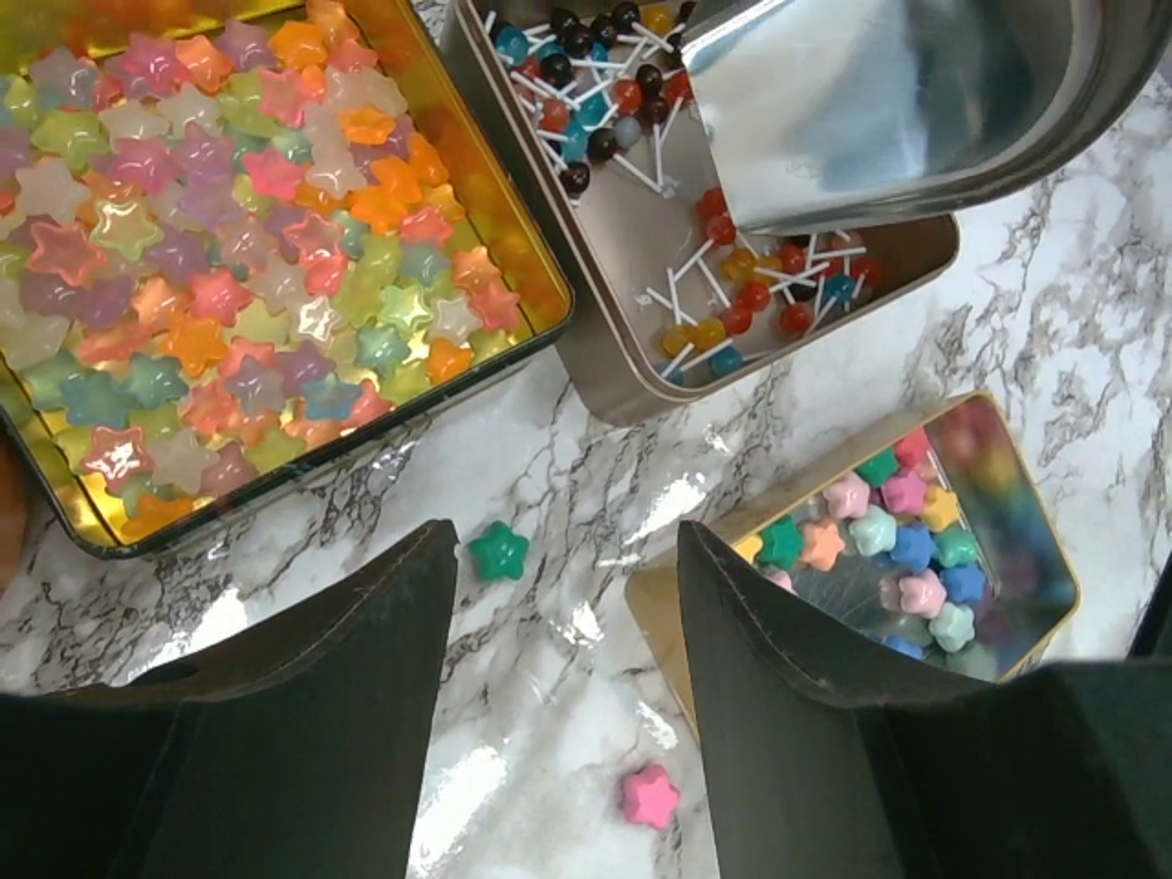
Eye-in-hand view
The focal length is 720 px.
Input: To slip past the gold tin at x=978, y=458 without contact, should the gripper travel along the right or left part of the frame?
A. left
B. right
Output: A
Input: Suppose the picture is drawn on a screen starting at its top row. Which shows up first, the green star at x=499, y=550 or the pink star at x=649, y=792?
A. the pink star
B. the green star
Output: B
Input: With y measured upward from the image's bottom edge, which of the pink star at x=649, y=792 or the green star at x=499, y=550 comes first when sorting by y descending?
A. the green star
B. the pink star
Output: A
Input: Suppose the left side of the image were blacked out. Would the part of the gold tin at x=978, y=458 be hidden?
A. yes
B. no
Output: B
